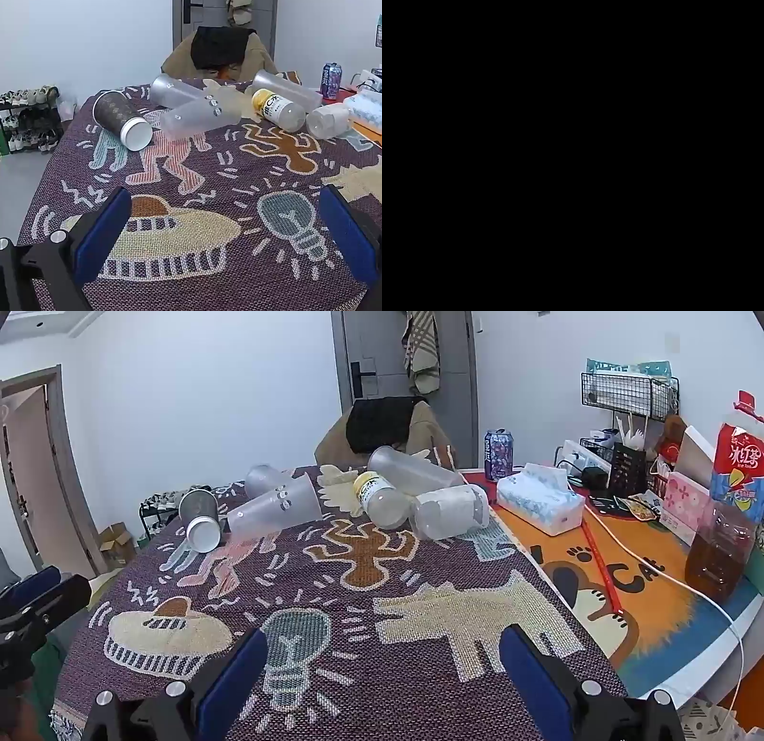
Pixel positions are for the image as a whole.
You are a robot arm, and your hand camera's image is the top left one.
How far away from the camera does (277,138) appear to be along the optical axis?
1.492 ft

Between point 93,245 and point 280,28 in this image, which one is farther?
point 280,28

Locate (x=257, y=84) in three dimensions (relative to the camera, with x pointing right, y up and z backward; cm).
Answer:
(17.5, 18.8, -58.3)

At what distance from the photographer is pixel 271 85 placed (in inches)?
22.35

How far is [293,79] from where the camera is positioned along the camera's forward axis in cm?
67.3

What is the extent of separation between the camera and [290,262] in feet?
0.761

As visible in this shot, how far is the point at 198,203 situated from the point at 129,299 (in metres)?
0.163

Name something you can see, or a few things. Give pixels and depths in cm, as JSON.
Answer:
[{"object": "brown cup", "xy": [121, 119], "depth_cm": 41.8}]

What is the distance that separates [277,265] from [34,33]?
216.4 centimetres

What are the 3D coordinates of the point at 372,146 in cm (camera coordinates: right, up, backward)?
(38.0, 0.5, -38.6)

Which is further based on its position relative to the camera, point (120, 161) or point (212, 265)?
point (120, 161)

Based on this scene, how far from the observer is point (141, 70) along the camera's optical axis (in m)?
1.787

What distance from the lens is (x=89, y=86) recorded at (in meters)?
1.787

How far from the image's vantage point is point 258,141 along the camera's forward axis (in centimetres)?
44.9

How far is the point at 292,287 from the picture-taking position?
0.670 ft

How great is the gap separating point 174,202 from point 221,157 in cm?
13.1

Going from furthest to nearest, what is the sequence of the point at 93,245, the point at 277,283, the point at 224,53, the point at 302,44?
the point at 302,44
the point at 224,53
the point at 277,283
the point at 93,245

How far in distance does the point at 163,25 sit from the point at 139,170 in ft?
5.244
